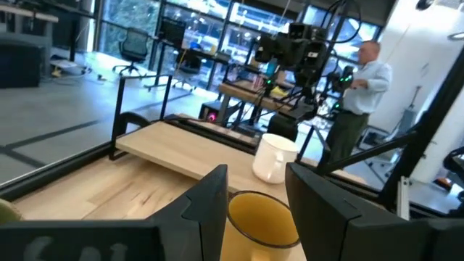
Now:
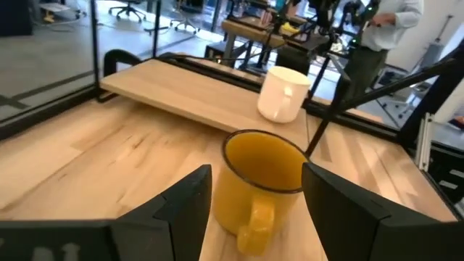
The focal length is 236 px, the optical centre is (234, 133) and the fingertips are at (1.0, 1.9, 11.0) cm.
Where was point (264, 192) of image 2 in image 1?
[262, 247]
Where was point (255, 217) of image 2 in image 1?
out of view
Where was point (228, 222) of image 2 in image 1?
out of view
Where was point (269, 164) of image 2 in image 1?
[264, 222]
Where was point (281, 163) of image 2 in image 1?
[275, 222]
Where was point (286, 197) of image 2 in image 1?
[279, 252]
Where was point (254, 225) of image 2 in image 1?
out of view
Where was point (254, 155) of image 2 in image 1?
[252, 213]
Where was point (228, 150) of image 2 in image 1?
[231, 208]
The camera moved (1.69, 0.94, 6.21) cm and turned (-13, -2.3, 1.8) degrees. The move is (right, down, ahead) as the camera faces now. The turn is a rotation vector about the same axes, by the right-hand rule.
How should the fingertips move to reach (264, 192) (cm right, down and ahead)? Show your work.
Same point in image 1: (262, 247)
Lens distortion: small
Without the rotation = (262, 247) rotated by (13, 2.3, -1.8) degrees = (272, 186)
Parallax in x = 272 - 264 = 8 px, too small to triangulate
Estimated depth ≈ 22.8 cm
Right of the camera = (x - centre x) * depth / focal length = (264 - 234) * 22.8 / 236 = 2.9 cm
Down from the camera = (y - centre y) * depth / focal length = (192 - 133) * 22.8 / 236 = 5.7 cm
From the fingertips = (right, down, depth) - fingertips = (2.9, 5.7, 22.8) - (1.0, 1.9, 11.0) = (1.9, 3.8, 11.8) cm
Is that point where the fingertips would close? no
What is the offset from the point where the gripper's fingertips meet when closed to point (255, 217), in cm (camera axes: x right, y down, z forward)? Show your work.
Same point in image 1: out of view, so can't triangulate
Estimated depth ≈ 22.2 cm
Right of the camera = (x - centre x) * depth / focal length = (255 - 234) * 22.2 / 236 = 2.0 cm
Down from the camera = (y - centre y) * depth / focal length = (217 - 133) * 22.2 / 236 = 7.9 cm
From the fingertips = (right, down, depth) - fingertips = (2.0, 7.9, 22.2) - (1.0, 1.9, 11.0) = (1.0, 6.0, 11.2) cm
Is that point where the fingertips would close? no
